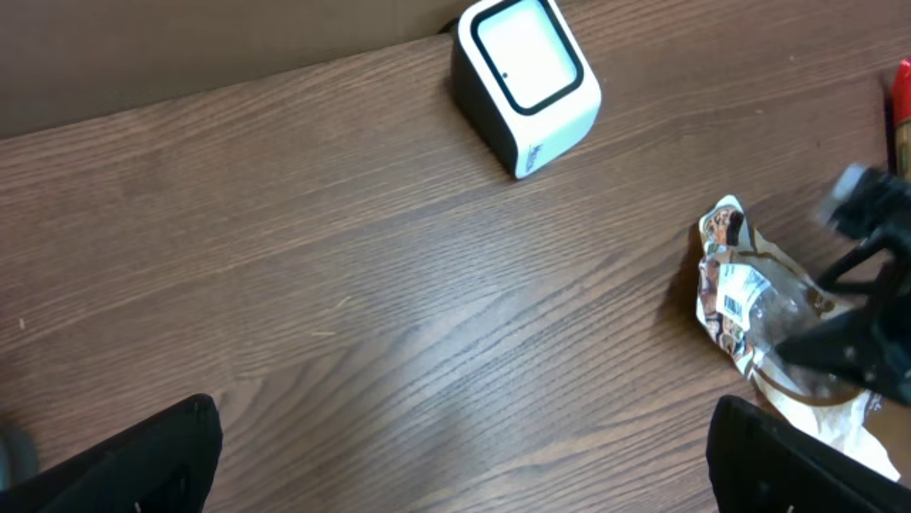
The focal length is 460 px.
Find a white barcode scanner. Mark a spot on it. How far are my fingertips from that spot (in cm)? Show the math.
Where the fingertips would meet: at (453, 421), depth ≈ 9.5 cm
White barcode scanner: at (527, 91), depth ≈ 35.2 cm
Ahead = object depth − fingertip depth = 35.2 − 9.5 = 25.7 cm
Right of the fingertips ≈ 5.4 cm
Down from the fingertips ≈ -16.0 cm
Distance = √(ahead² + right² + down²) = √(25.7² + 5.4² + (-16.0)²) = 30.8 cm
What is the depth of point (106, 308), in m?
0.346
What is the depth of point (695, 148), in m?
0.436
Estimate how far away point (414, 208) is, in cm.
39.2
